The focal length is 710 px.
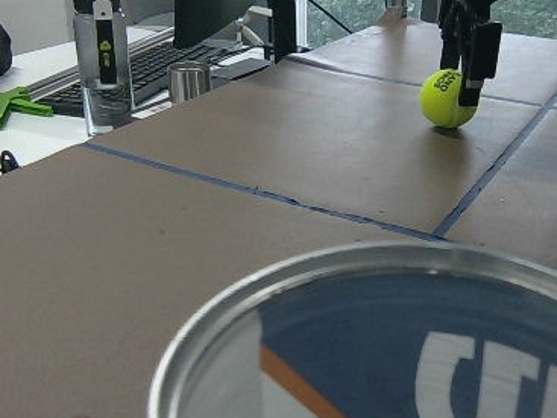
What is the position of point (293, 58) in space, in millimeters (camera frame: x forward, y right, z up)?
(1080, 23, 231)

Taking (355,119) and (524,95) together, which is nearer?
(355,119)

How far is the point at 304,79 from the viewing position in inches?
38.74

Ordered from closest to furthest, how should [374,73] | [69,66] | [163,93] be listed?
[374,73] < [163,93] < [69,66]

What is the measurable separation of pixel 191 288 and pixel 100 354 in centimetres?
8.5

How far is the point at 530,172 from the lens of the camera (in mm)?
681

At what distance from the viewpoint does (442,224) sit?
59.0cm

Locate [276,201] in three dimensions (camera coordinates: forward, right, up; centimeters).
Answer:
(63.5, -0.1, 0.7)

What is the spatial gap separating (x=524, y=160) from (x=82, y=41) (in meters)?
0.608

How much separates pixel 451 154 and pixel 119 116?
0.510 metres

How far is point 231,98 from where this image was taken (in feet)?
2.972

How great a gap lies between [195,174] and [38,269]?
19.6 centimetres

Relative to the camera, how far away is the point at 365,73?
1007 mm

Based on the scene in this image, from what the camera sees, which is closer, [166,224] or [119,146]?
[166,224]

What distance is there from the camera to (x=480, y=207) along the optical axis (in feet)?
2.017

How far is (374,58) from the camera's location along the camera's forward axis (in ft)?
3.570

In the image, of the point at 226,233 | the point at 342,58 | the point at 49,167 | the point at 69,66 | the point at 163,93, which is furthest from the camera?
the point at 69,66

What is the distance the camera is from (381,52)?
1.118m

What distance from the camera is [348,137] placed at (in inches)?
30.46

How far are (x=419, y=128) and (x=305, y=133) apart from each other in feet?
0.436

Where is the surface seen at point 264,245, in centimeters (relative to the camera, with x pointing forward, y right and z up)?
(56.5, -1.0, -2.9)

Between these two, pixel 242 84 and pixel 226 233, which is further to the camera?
pixel 242 84

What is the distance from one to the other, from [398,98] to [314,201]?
12.83 inches
